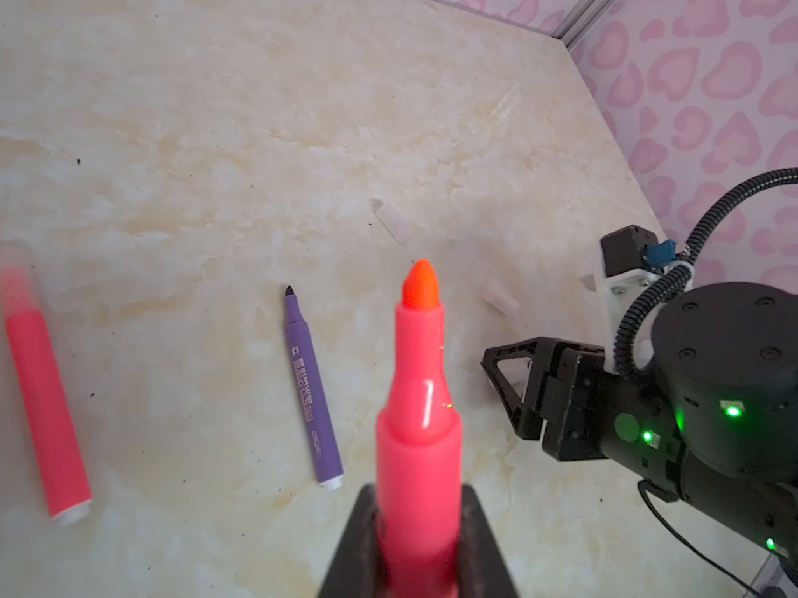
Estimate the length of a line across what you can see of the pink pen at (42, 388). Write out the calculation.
Real size ≈ 14.0 cm
Edges: (8, 246), (75, 521)
Size in pixels = √((75 − 8)² + (521 − 246)²) = 283 px
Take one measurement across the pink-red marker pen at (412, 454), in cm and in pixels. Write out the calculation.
Real size ≈ 1.4 cm
Edges: (377, 454), (461, 454)
Size in pixels = 461 − 377 = 84 px
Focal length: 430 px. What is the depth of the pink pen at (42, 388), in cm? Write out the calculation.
Distance = focal length × real size ÷ size in pixels = 430 × 14.0 ÷ 283 = 21.3 cm
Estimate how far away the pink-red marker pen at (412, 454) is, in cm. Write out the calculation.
Distance = focal length × real size ÷ size in pixels = 430 × 1.4 ÷ 84 = 7.2 cm
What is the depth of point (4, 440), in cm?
20.1
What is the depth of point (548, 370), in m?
0.279
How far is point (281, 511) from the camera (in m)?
0.246
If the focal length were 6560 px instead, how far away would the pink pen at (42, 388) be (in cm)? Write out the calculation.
Distance = focal length × real size ÷ size in pixels = 6560 × 14.0 ÷ 283 = 324.5 cm
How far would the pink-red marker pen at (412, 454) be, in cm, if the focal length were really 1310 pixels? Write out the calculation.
Distance = focal length × real size ÷ size in pixels = 1310 × 1.4 ÷ 84 = 21.8 cm
